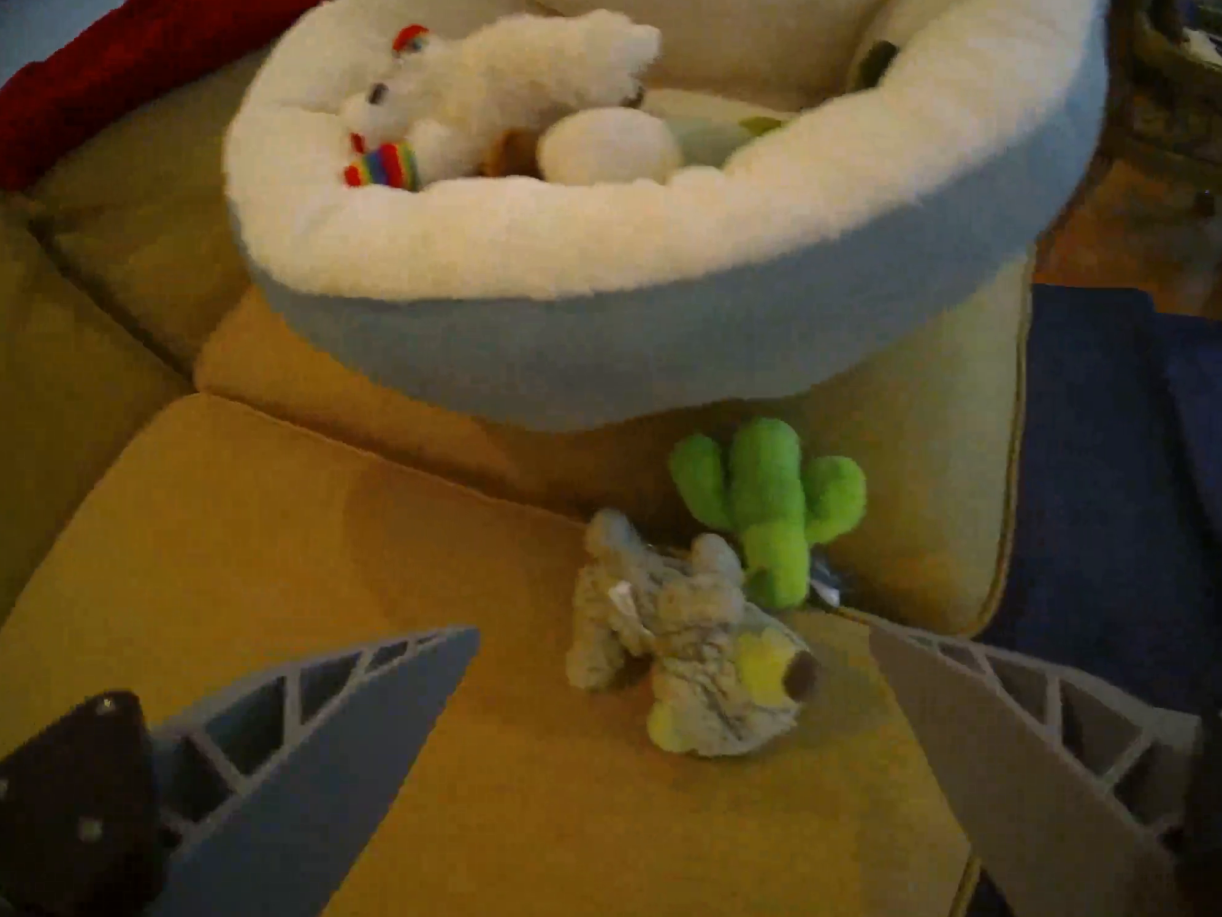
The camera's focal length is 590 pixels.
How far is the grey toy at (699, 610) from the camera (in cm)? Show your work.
Actual size ~ 8.9 cm
Edge pixels: (666, 750), (717, 535)
Size in pixels = sqrt((717 - 666)**2 + (750 - 535)**2) = 221 px
Depth = focal length * actual size / size in pixels = 590 * 8.9 / 221 = 23.8 cm
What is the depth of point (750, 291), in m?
0.192
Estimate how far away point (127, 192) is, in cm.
48.3
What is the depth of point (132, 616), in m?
0.322
